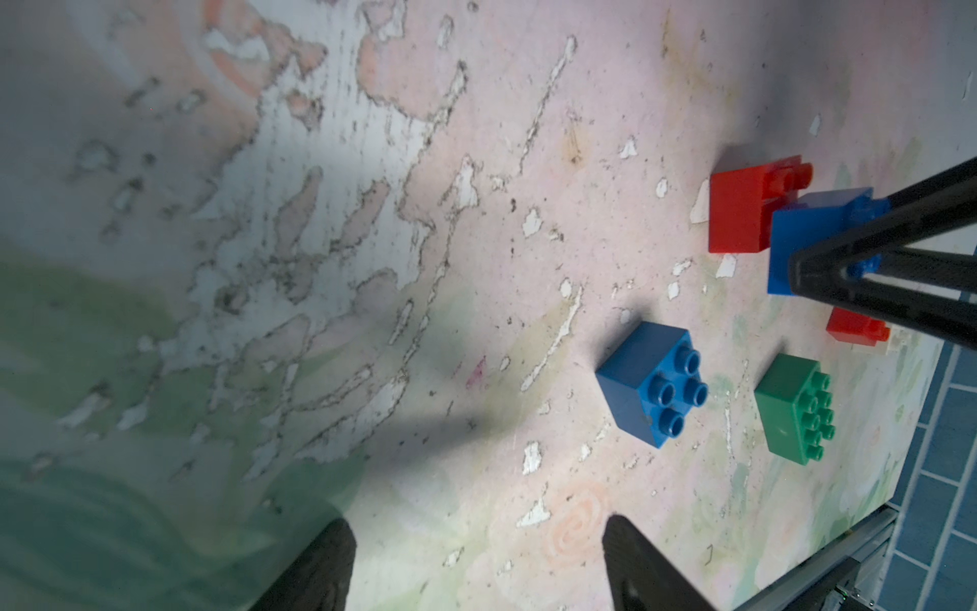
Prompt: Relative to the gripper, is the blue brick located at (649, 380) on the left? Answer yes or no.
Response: No

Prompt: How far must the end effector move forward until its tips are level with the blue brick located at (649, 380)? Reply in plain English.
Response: Only counting the approach direction, the blue brick located at (649, 380) is forward of the fingertip plane by 0.037 m.

